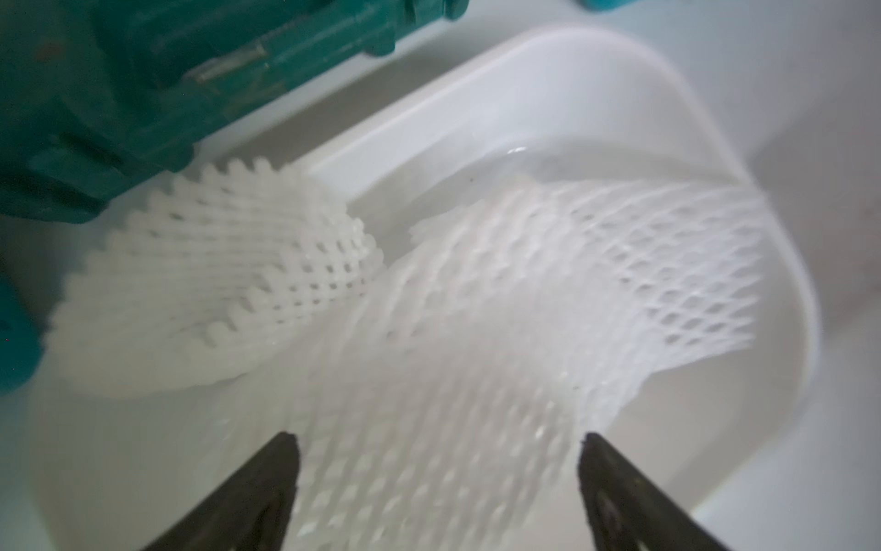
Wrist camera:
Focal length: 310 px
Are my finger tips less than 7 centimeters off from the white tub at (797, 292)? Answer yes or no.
No.
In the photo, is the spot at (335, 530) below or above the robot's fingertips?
Below.
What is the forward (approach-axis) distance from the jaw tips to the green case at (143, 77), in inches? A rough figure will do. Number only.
3
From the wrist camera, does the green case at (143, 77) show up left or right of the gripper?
left
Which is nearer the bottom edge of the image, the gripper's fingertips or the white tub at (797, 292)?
The gripper's fingertips.
